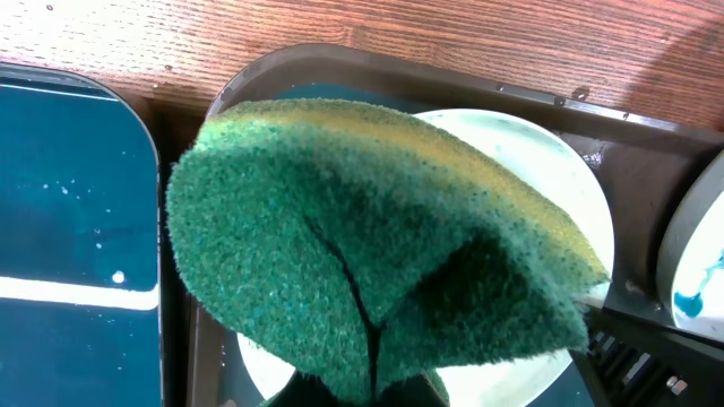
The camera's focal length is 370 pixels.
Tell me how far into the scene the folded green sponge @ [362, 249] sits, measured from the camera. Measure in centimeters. Approx. 6.3 cm.
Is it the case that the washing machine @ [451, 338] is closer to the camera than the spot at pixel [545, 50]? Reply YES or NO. Not in view.
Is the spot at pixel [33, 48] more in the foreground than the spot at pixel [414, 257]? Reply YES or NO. NO.
